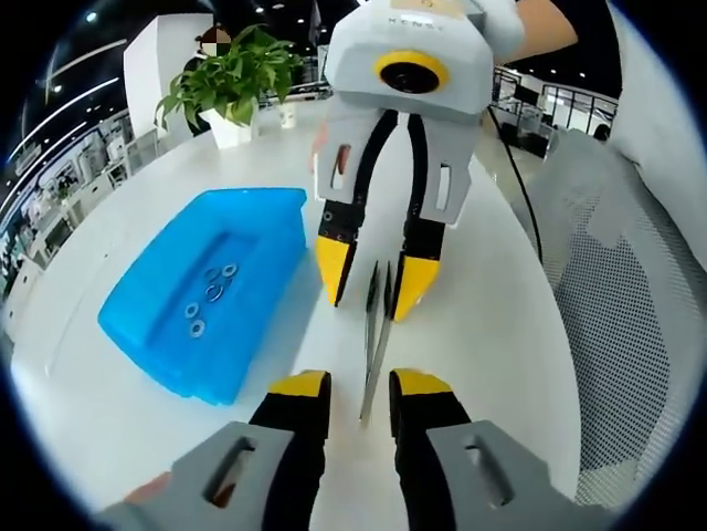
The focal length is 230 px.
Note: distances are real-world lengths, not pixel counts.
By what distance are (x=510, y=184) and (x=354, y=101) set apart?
299.6 centimetres

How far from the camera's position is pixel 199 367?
0.262ft

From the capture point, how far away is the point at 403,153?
404 millimetres

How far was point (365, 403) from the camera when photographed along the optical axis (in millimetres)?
117

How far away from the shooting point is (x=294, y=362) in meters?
0.134

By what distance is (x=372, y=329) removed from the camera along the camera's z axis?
0.152 m

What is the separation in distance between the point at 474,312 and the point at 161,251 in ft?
0.862

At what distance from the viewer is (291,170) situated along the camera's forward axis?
345mm

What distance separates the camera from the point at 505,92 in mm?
3521

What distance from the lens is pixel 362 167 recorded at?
0.126 metres

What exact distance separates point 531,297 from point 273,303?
0.217m

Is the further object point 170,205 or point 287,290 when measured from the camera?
point 170,205

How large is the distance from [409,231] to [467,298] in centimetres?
8.3

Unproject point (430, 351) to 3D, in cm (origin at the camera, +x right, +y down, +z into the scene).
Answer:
(4.7, 5.5, 14.0)

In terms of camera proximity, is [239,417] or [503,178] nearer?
[239,417]

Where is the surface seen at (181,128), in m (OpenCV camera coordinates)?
(-2.041, -1.591, 1.754)

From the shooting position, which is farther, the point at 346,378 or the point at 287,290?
the point at 287,290
